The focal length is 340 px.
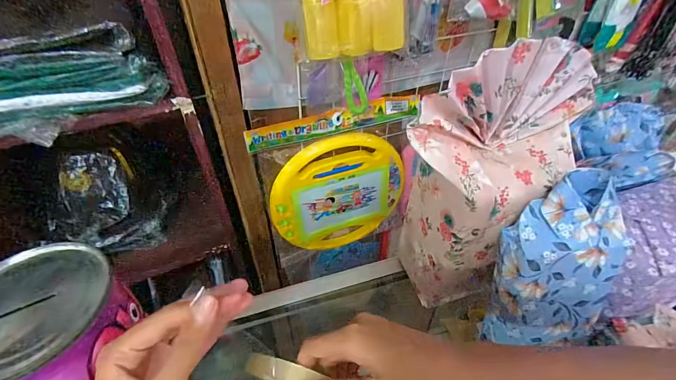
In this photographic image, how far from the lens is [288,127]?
558mm

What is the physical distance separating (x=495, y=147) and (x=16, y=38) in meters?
0.528

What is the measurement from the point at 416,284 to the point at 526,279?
0.148m

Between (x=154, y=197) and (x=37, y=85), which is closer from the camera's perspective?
(x=37, y=85)

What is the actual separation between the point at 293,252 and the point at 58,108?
484mm

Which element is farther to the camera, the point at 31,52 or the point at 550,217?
the point at 31,52

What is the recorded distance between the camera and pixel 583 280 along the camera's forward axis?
0.312m

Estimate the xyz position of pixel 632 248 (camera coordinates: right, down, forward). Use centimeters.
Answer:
(28.2, 5.6, 32.1)

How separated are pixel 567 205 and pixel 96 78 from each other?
53.5 centimetres

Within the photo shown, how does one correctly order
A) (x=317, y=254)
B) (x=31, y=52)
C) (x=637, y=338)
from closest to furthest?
(x=637, y=338), (x=31, y=52), (x=317, y=254)

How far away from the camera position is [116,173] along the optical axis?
2.086ft

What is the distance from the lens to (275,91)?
0.519 meters

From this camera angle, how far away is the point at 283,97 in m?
0.529

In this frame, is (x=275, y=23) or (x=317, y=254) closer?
(x=275, y=23)

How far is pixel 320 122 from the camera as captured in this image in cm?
57.1

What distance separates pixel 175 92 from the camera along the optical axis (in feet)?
1.524

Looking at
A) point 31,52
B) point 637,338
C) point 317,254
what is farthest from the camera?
point 317,254

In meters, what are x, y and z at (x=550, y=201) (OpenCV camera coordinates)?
(0.182, 0.010, 0.288)

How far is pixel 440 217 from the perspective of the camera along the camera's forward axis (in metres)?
0.338

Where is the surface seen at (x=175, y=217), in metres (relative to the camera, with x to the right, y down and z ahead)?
(-0.343, 0.058, 0.707)

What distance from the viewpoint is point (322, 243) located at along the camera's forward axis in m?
0.769

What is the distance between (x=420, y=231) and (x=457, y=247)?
2.45 inches

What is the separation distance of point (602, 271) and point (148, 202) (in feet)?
2.388
